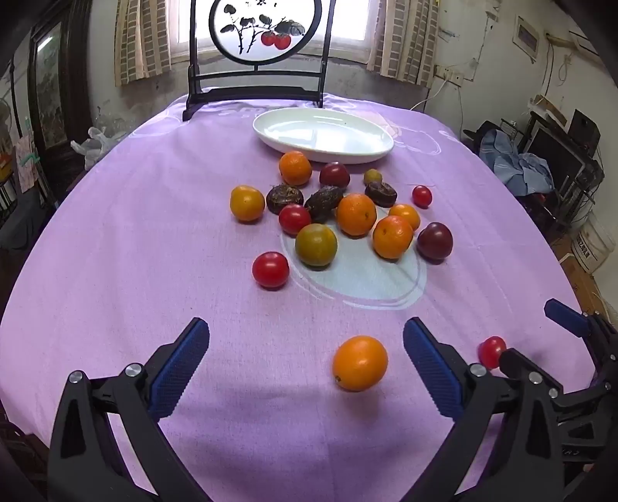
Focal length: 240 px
If air were blown at the purple cloth seen at (x=145, y=250) from the outside inward toward the photo's middle, which way would the purple cloth seen at (x=145, y=250) be pushed, right or left?
=> right
Suppose the planner flips the frame vertically. Which side, right or left, holds the purple cloth seen at (x=145, y=250)?
=> left
